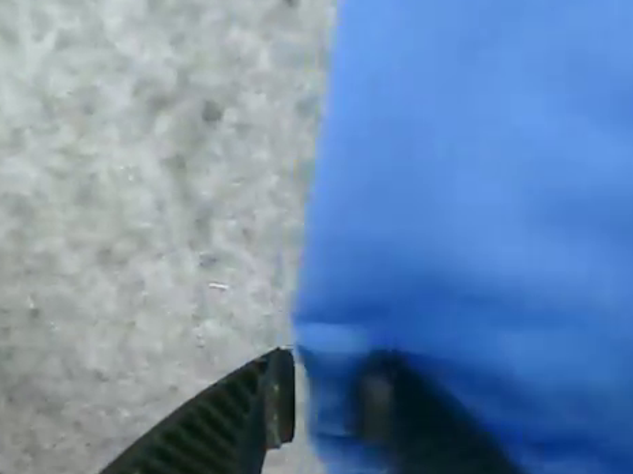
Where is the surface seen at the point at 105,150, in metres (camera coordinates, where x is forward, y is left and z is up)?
(0.126, 0.042, 0.017)

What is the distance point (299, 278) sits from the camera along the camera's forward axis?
0.415ft

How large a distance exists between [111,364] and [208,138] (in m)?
0.065

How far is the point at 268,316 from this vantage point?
0.135m

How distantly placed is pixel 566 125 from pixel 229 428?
0.257 ft

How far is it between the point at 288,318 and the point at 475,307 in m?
0.040

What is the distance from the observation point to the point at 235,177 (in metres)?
0.123

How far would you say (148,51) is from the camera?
0.115 m

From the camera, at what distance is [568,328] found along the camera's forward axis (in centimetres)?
11.3

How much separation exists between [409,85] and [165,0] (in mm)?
45

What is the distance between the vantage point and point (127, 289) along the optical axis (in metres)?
0.139

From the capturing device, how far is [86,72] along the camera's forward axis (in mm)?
120

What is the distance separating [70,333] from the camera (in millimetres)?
148

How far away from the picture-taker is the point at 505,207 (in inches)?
4.40

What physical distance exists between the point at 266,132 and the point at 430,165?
0.031m

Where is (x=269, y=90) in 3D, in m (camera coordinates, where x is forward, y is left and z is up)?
(0.114, 0.009, 0.027)

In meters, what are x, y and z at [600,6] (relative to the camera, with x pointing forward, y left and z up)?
(0.098, -0.045, 0.036)

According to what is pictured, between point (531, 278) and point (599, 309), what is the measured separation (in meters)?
0.014
